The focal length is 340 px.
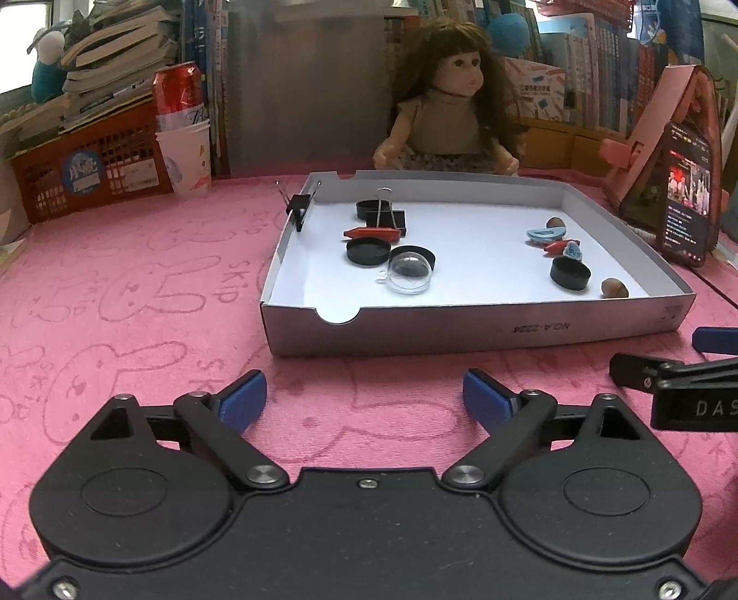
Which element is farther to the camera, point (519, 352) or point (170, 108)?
point (170, 108)

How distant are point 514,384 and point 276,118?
1.474 ft

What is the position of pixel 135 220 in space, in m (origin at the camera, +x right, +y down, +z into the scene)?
(-0.292, -0.089, 0.356)

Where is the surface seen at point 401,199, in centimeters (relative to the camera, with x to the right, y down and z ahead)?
(3.5, -9.8, 35.8)

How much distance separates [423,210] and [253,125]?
28.4 cm

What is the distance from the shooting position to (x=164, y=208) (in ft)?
1.248

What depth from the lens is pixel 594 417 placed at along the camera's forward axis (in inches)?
2.84

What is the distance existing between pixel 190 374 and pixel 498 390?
15.4cm

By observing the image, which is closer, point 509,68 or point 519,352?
point 519,352

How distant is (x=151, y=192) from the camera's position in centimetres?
43.6

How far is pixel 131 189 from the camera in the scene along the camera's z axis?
428 millimetres

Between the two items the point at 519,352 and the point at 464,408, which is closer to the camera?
the point at 464,408

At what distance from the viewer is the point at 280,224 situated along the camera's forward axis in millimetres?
321

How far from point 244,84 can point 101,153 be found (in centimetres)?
25.7

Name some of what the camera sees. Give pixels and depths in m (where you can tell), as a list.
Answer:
- black cap (569, 273): 0.233 m
- doll (455, 99): 0.368 m
- black binder clip (385, 216): 0.290 m
- paper cup (185, 160): 0.374 m
- clear plastic dome (408, 274)
- shallow white cardboard tray (461, 330): 0.170 m

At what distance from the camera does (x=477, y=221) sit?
32.4 centimetres

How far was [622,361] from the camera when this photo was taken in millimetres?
151

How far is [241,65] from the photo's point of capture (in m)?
0.389
